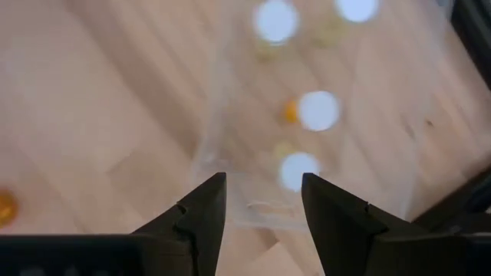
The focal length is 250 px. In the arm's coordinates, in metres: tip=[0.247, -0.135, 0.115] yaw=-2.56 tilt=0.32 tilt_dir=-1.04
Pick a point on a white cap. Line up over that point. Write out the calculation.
White cap: at (277, 14)
Spot straight below the gripper: (253, 154)
Error right in the image ≈ 0.011 m
Error up in the image ≈ 0.095 m
Image right, in the arm's axes = (cos(yaw), sin(yaw)) = (cos(-2.56), sin(-2.56)) = (-0.836, -0.549)
Image up, in the arm's axes = (-sin(yaw), cos(yaw)) = (0.549, -0.836)
Move = error right * image right + error up * image up = 0.011 * (-0.836, -0.549) + 0.095 * (0.549, -0.836) = (0.043, -0.085) m
Goal = tip + move = (0.247, -0.135) + (0.043, -0.085) = (0.290, -0.220) m
Distance to move = sqrt(0.043^2 + (-0.085)^2) = 0.095 m
Already lined up (within 0.02 m)? 0.095 >= 0.02, so no
